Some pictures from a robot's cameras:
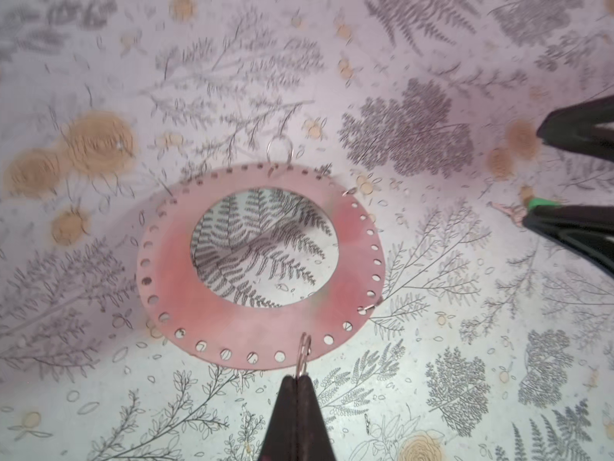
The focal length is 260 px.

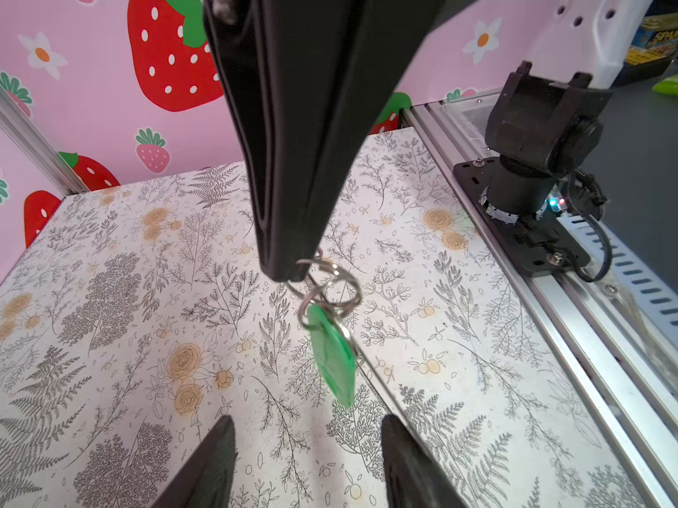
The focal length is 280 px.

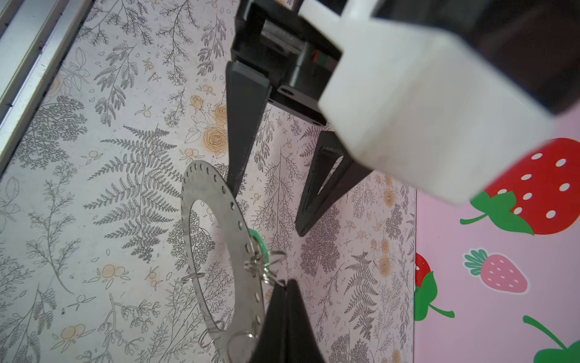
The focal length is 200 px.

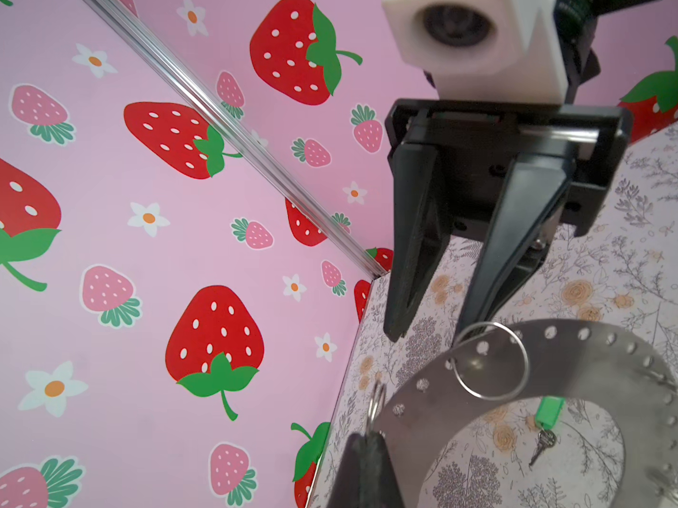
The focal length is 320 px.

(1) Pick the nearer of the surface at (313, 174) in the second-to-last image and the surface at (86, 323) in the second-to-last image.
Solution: The surface at (313, 174) in the second-to-last image.
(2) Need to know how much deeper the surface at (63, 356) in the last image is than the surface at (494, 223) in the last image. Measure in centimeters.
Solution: 34.5 cm.
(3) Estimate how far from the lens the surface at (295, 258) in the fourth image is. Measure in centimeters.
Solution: 78.0 cm.
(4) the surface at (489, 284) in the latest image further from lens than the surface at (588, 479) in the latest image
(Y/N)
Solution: N.
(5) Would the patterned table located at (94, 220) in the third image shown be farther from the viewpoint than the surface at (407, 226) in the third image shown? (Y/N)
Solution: N.
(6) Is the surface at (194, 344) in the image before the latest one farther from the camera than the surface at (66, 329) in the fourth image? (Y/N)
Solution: N.
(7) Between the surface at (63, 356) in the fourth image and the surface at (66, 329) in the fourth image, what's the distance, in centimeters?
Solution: 3.5 cm.
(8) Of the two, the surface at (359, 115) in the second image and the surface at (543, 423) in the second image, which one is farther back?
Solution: The surface at (543, 423) in the second image.
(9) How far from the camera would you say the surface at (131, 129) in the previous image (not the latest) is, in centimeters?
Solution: 25.6 cm.
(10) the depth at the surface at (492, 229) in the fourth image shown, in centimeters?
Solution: 11.8 cm.
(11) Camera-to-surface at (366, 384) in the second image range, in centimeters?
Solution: 27.1 cm.
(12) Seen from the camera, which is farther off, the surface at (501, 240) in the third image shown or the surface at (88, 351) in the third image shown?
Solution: The surface at (501, 240) in the third image shown.
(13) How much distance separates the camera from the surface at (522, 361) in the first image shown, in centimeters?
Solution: 22.5 cm.
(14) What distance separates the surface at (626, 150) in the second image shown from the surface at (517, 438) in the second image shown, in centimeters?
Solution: 43.2 cm.
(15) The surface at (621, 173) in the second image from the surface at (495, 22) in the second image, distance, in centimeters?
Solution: 31.0 cm.
